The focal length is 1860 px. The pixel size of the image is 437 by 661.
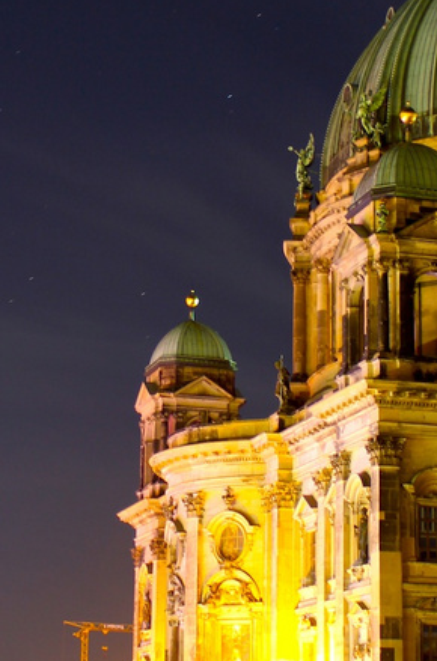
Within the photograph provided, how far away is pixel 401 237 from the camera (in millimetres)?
76519

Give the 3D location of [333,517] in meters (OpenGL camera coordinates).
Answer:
(4.95, -8.03, -79.54)

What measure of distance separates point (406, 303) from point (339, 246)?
5.00m

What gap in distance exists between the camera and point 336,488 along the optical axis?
78.7 meters

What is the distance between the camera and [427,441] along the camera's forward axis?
74.9 metres

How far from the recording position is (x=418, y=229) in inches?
3029

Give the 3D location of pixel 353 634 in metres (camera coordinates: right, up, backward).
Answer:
(5.50, -12.41, -75.50)

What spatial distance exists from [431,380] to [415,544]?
263 inches

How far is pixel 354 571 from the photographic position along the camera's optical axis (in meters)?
76.0

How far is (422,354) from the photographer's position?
77594mm

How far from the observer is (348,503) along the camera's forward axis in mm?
77156

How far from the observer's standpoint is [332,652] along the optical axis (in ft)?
257

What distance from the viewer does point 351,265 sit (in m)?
79.3

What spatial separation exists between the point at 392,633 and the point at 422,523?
5.02 metres

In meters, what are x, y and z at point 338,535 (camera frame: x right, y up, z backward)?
(5.07, -8.68, -78.41)
